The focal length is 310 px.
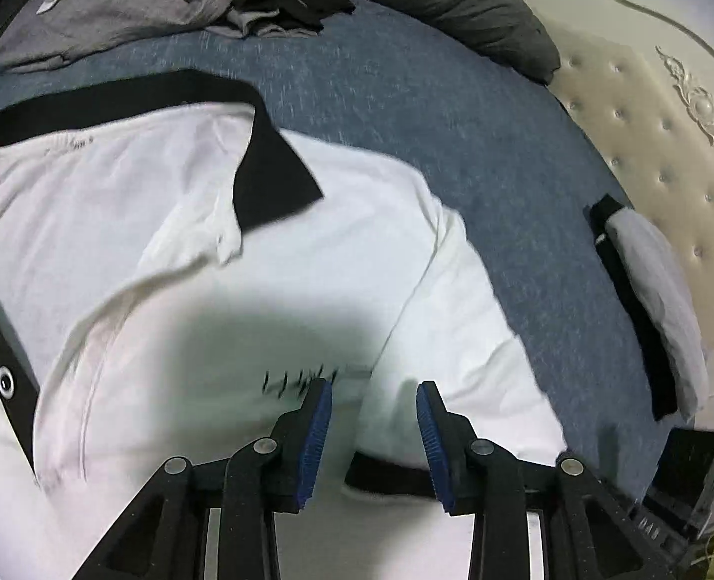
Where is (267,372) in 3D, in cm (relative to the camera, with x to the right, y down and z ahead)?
(-3.5, 3.1, 11.2)

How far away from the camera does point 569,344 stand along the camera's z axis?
0.228 metres

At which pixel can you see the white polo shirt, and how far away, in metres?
(182,244), 0.110 metres

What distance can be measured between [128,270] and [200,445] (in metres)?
0.072

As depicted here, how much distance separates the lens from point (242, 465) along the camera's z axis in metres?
0.062

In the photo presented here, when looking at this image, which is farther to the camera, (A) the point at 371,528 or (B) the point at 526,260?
(B) the point at 526,260

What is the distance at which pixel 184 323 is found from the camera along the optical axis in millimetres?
104

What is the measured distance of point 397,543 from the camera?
102 mm

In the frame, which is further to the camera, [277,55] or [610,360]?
[610,360]

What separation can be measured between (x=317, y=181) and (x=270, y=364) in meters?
0.101

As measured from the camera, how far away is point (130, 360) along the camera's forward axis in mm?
88

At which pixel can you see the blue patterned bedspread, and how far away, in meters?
[421,114], 0.262 meters

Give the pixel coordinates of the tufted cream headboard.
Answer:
[672, 114]

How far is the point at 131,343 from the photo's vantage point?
91 mm

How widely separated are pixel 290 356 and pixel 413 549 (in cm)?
10.7

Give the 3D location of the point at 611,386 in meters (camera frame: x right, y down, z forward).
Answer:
(0.280, 0.104, 0.241)

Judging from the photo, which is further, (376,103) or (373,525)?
(376,103)

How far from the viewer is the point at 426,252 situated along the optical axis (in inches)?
6.65

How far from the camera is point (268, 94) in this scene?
7.29 inches

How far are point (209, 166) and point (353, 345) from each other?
0.111 m
